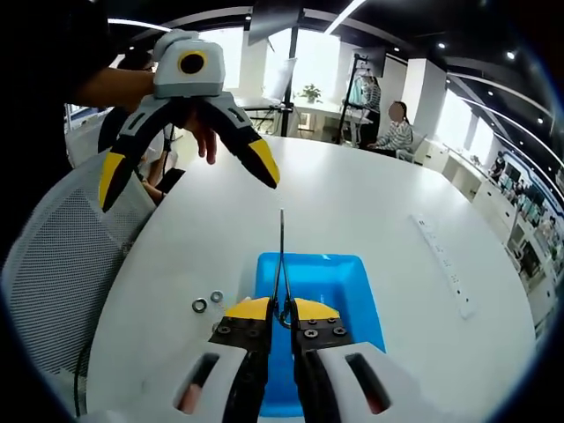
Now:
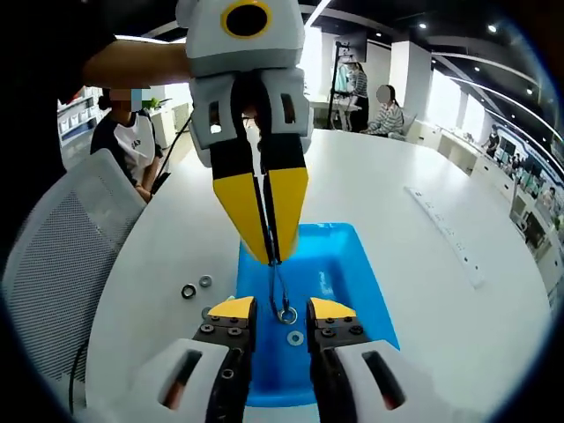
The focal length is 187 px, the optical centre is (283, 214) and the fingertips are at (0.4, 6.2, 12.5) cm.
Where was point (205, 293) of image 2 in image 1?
[216, 308]
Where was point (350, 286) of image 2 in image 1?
[351, 310]
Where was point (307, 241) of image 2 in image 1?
[313, 269]
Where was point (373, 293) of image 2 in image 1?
[370, 316]
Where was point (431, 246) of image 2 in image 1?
[427, 276]
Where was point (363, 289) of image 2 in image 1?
[362, 313]
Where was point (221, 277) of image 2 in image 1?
[233, 293]
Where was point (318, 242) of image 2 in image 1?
[324, 271]
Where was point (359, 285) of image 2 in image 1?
[359, 309]
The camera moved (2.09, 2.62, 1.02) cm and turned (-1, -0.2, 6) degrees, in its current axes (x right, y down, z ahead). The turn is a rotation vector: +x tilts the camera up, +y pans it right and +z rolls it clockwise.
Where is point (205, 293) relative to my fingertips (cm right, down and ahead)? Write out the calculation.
In image 1: (216, 308)
Lens distortion: too large to triangulate
Estimated depth ≈ 18.3 cm
Right of the camera ≈ -8.8 cm
Down from the camera ≈ 8.8 cm
From the fingertips = (right, down, depth) - fingertips = (-8.8, 8.8, 18.3) - (0.4, 6.2, 12.5) = (-9.2, 2.6, 5.8) cm
Between the fingers? no
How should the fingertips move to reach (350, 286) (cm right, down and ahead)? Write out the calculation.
In image 1: (351, 310)
Lens distortion: too large to triangulate
Estimated depth ≈ 18.2 cm
Right of the camera ≈ 7.2 cm
Down from the camera ≈ 7.8 cm
From the fingertips = (right, down, depth) - fingertips = (7.2, 7.8, 18.2) - (0.4, 6.2, 12.5) = (6.8, 1.6, 5.7) cm
Between the fingers? no
